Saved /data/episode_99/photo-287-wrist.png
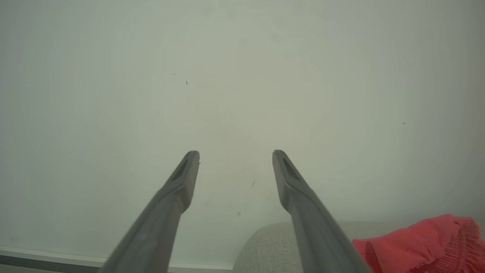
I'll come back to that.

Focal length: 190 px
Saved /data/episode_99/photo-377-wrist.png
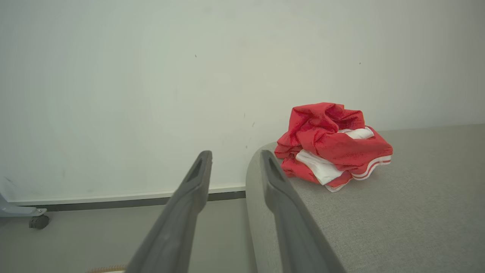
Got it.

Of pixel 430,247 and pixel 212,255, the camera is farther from pixel 212,255.
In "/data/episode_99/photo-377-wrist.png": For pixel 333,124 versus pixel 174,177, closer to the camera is pixel 333,124.
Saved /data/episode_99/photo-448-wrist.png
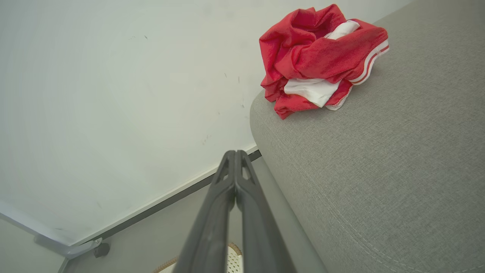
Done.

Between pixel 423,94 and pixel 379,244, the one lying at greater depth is pixel 423,94.
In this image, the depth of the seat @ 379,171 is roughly 204 millimeters.
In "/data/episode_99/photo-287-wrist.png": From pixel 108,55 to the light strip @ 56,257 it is 591 millimeters.
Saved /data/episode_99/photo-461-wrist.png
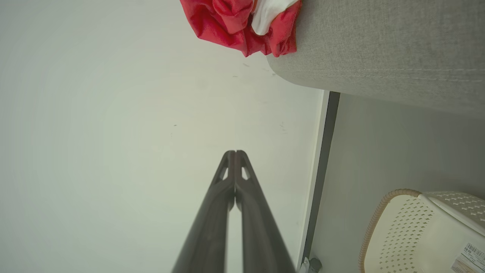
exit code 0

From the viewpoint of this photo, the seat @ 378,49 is 155 millimeters away.
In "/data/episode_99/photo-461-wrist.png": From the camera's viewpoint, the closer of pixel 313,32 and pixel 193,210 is pixel 313,32.
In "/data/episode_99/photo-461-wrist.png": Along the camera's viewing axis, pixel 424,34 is 115 millimeters out.
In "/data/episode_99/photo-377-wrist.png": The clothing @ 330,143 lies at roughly 307 millimeters from the camera.
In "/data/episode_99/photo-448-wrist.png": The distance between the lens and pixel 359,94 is 287 millimeters.
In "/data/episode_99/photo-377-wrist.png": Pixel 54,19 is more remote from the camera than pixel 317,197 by 178 millimeters.
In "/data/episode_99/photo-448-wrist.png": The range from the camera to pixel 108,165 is 702 millimeters.
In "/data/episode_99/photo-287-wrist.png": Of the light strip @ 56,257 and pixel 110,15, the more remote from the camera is the light strip @ 56,257.
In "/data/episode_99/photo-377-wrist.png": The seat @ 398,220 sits 262 millimeters from the camera.
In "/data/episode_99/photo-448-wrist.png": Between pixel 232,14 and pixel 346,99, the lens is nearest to pixel 346,99.
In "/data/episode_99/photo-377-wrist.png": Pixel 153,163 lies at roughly 727 millimeters from the camera.
